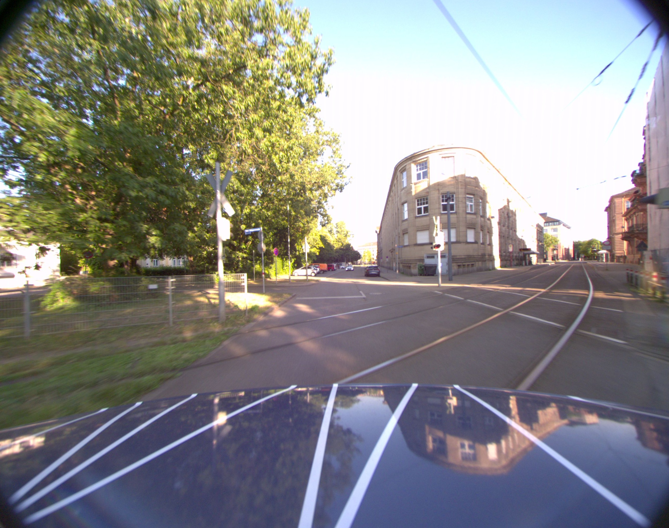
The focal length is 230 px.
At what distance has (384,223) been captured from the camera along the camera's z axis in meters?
73.3

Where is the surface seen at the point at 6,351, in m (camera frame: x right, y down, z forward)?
(-6.58, 1.68, 4.69)

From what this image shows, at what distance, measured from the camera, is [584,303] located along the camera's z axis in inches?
338

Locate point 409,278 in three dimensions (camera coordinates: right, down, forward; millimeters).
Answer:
(7745, 1198, 24791)

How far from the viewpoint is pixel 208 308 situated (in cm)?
880

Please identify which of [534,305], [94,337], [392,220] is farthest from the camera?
[392,220]

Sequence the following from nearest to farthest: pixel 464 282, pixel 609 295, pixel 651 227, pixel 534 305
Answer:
pixel 534 305 < pixel 609 295 < pixel 464 282 < pixel 651 227

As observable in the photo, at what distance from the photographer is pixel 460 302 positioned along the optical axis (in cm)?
939

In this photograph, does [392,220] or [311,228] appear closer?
[311,228]

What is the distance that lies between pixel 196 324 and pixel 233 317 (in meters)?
1.05

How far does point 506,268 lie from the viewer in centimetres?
3771

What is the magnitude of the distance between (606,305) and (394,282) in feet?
43.3

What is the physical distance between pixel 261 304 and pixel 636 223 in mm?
55903

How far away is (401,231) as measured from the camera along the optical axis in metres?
34.1

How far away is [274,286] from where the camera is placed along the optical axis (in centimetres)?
1811

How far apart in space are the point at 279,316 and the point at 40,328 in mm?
6257

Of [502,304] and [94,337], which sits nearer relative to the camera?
[94,337]

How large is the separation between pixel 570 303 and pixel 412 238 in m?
23.3

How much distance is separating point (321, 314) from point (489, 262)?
109 feet

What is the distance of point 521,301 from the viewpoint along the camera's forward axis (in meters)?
9.34

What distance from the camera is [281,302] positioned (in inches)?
406

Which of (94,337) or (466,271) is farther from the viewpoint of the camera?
(466,271)

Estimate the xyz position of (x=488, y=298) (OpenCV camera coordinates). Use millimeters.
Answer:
(6679, 1389, 10269)
